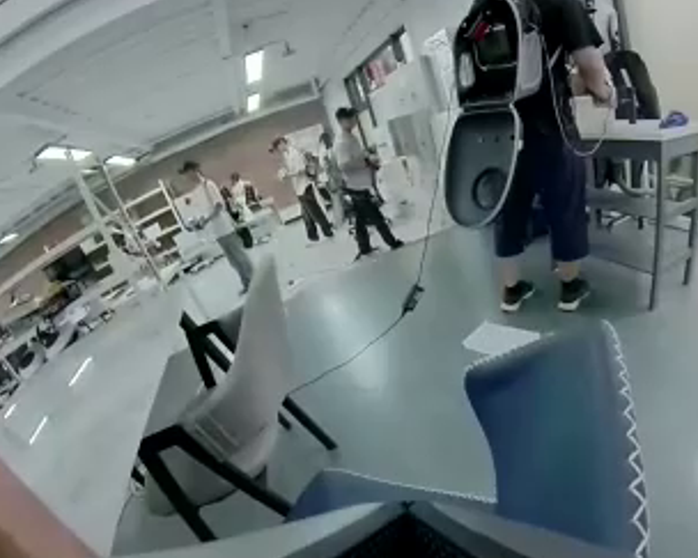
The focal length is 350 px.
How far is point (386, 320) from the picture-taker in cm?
204.8

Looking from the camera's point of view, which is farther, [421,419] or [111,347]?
[421,419]

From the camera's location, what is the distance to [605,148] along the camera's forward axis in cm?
122.6

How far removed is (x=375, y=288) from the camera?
2.548 metres

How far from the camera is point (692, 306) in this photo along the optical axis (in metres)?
1.123

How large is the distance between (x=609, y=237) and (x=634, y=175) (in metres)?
0.721

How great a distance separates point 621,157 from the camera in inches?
46.11

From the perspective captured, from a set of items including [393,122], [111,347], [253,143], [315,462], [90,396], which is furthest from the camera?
[253,143]

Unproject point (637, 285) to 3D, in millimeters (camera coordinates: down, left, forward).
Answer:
(-19, -1443, 1405)

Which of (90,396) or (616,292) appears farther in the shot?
(616,292)

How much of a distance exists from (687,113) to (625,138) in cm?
121.8

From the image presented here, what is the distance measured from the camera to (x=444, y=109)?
3108 millimetres

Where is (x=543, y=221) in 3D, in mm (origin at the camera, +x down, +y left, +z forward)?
(-452, -1359, 2258)

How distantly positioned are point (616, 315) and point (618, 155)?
71.3 cm

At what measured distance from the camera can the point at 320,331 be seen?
222.9cm

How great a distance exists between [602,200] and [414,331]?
1189mm

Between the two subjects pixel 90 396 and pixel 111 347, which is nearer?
pixel 90 396

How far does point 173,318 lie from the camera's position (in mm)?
782

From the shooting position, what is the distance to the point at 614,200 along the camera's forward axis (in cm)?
141.5

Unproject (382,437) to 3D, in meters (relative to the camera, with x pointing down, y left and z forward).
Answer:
(0.596, -0.114, 1.221)

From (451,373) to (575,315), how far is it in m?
0.667

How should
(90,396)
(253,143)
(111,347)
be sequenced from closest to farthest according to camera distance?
1. (90,396)
2. (111,347)
3. (253,143)

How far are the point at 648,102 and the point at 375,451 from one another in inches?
88.67
